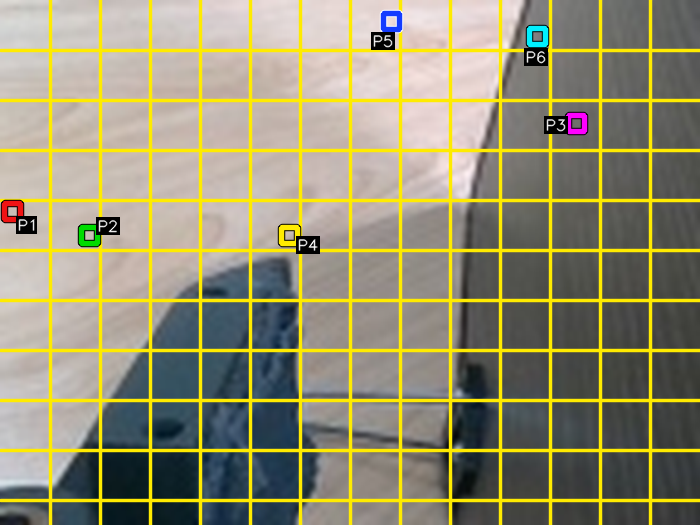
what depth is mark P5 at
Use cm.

53.6 cm

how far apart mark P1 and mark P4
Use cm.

9.8 cm

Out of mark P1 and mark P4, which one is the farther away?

Mark P4

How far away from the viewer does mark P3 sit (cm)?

28.3 cm

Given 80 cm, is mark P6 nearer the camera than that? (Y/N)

Y

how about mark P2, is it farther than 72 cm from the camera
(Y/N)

N

